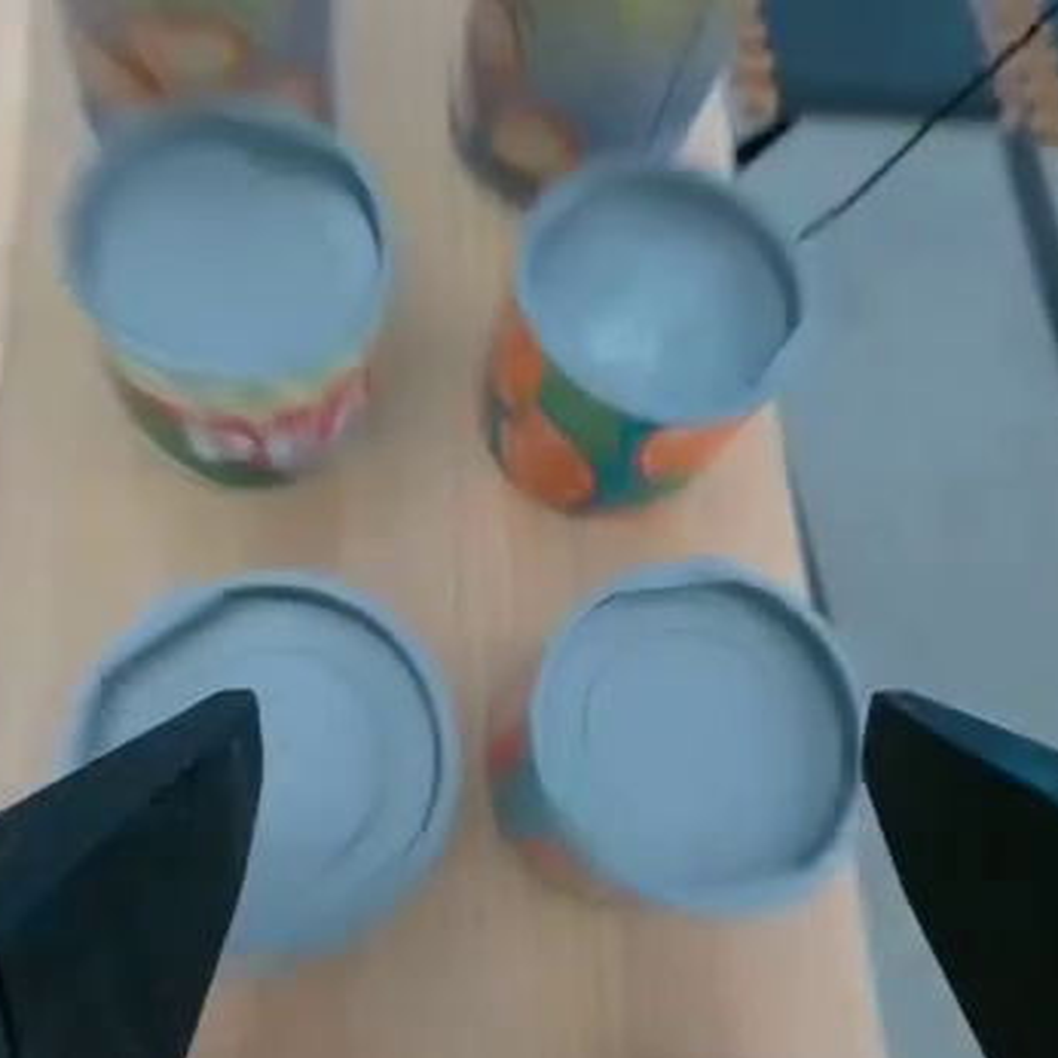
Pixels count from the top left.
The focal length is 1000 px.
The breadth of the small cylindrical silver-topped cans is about 58 millimeters.
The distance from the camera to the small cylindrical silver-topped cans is 192 millimeters.
